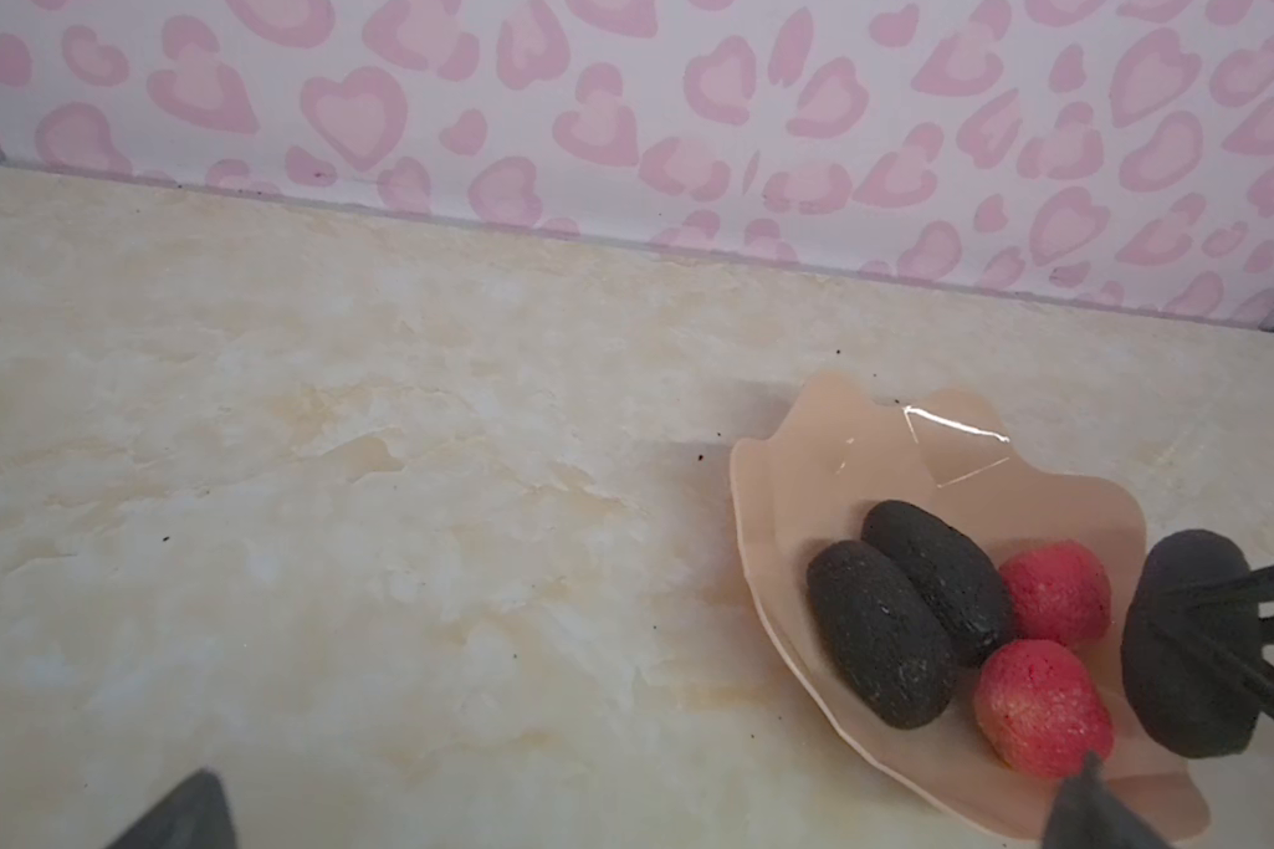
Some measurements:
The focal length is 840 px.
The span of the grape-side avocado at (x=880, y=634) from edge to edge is 5.0 centimetres.
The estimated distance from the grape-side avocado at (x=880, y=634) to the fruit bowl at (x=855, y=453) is 12.9 centimetres.
